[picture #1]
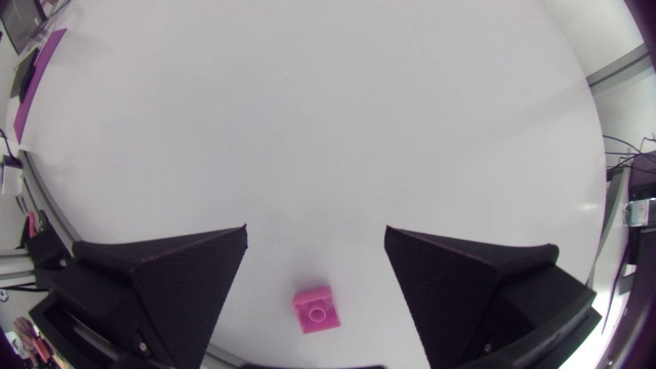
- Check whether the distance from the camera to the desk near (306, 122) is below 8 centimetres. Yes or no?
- no
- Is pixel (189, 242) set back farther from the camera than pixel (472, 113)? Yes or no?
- no
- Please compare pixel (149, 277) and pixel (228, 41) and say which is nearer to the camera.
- pixel (149, 277)
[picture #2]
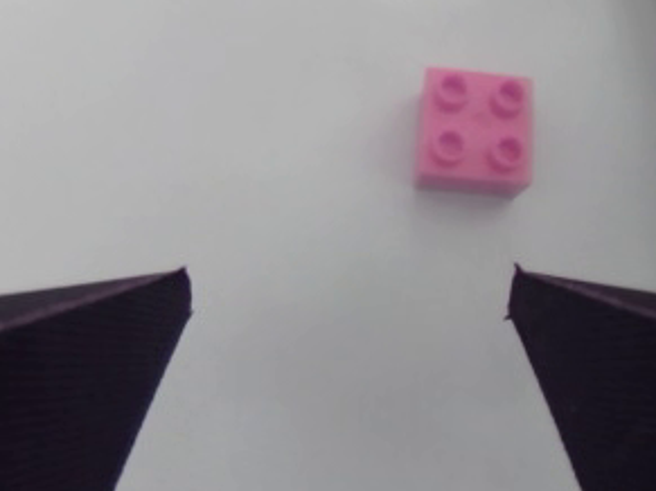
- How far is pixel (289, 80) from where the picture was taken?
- 15.8 centimetres
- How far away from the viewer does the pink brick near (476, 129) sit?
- 13.0 centimetres
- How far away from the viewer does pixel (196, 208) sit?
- 15.7 centimetres
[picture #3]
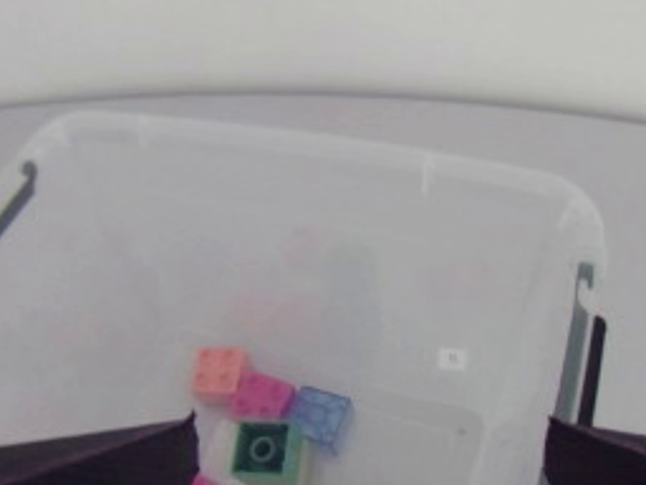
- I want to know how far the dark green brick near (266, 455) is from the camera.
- 30.3 centimetres
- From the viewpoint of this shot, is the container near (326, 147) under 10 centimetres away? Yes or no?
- no
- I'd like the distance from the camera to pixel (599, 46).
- 43.7 centimetres
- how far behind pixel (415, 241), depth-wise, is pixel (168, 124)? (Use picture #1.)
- 11.9 centimetres
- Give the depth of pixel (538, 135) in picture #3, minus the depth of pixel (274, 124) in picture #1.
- 27.6 centimetres
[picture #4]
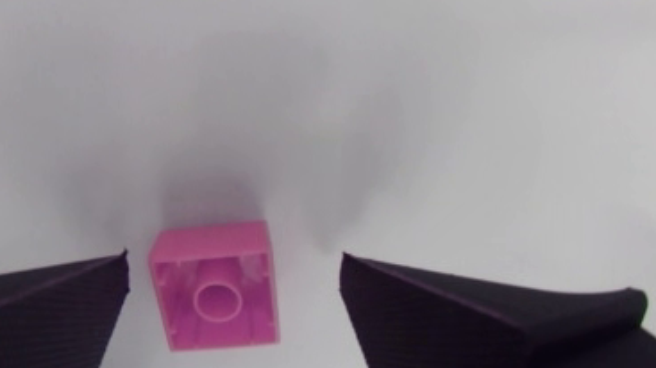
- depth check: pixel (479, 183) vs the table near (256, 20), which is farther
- pixel (479, 183)
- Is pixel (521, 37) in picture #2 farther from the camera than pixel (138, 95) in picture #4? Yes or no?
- yes
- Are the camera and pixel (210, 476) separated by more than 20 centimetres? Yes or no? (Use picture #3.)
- yes
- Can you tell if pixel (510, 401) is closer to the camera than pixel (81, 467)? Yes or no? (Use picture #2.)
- no
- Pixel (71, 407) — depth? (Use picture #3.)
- 32.6 centimetres
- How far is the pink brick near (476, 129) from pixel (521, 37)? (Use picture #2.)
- 5.0 centimetres
